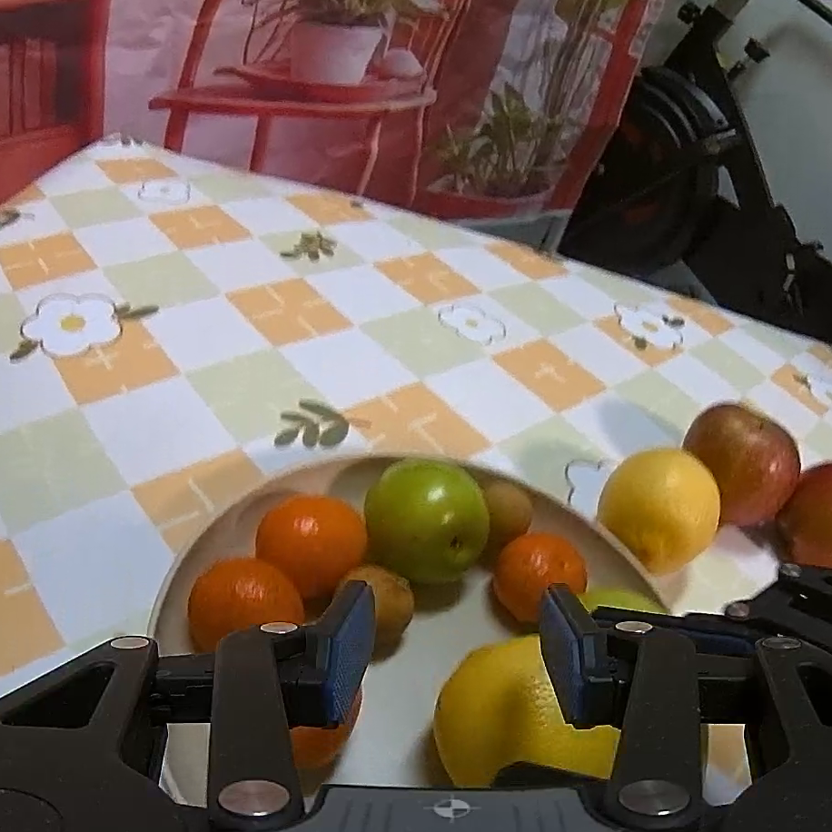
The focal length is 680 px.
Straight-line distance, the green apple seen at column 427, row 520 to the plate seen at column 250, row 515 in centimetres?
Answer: ~6.4 cm
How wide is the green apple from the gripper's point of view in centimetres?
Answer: ~4.6 cm
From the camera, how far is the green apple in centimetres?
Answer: ~23.9 cm
